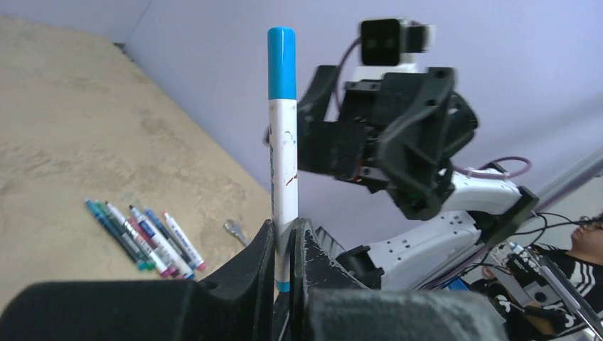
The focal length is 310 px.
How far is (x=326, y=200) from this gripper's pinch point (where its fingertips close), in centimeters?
68.5

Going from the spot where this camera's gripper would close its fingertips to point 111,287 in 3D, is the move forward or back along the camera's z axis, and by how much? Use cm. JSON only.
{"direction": "back", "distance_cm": 11.4}

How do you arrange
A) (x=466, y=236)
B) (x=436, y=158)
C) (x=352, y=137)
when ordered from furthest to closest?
1. (x=466, y=236)
2. (x=352, y=137)
3. (x=436, y=158)

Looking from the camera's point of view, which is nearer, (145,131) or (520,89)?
(145,131)

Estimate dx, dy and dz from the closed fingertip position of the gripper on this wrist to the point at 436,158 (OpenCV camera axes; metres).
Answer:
(0.104, -0.035, 0.076)

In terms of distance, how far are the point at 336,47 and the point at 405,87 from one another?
0.522 meters

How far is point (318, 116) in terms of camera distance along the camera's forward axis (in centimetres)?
25.6

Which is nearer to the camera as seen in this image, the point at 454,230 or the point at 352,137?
the point at 352,137

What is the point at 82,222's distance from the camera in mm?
374

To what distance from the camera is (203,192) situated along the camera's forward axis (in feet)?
1.949

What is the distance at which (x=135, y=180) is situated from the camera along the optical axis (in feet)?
1.602

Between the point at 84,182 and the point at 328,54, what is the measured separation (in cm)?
56.4

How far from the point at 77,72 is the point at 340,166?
0.593 metres

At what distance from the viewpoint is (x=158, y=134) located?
2.050ft

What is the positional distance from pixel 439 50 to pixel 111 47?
779 millimetres

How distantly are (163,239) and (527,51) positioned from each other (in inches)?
31.34

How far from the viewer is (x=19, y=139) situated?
39.2 cm

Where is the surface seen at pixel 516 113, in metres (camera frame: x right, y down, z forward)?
(0.476, -0.135, 0.684)

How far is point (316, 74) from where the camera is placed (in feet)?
0.922

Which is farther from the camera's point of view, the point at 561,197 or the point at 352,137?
the point at 561,197

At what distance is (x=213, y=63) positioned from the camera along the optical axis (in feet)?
2.603

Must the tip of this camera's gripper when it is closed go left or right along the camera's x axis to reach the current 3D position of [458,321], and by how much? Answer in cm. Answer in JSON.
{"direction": "right", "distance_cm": 2.5}

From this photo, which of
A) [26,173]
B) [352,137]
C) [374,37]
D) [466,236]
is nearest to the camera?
[352,137]

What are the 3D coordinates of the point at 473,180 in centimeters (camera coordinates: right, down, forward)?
(23.9, 1.0, 43.5)

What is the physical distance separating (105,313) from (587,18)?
896mm

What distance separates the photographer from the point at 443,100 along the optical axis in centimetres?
22.1

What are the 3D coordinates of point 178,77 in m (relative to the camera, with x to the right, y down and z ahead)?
(-0.347, -0.260, 0.821)
